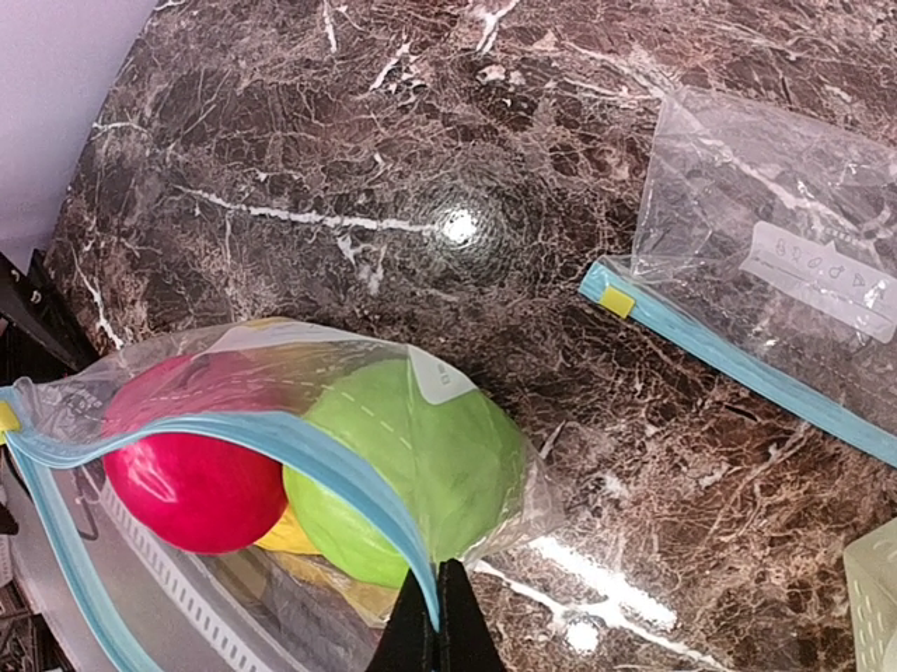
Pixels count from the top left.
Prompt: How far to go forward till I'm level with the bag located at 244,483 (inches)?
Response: About 2.1 inches.

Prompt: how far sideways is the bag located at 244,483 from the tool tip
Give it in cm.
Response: Left 6.6 centimeters.

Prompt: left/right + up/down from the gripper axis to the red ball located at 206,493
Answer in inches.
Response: Left 3.1 inches, down 0.9 inches.

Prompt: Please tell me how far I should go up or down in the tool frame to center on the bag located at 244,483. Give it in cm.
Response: Down 2.3 centimeters.

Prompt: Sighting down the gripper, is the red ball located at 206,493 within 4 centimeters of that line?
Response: No.

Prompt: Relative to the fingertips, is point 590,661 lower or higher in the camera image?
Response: Lower.

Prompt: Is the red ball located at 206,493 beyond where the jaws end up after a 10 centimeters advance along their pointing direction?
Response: No.

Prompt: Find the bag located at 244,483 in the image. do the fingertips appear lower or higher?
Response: Lower.

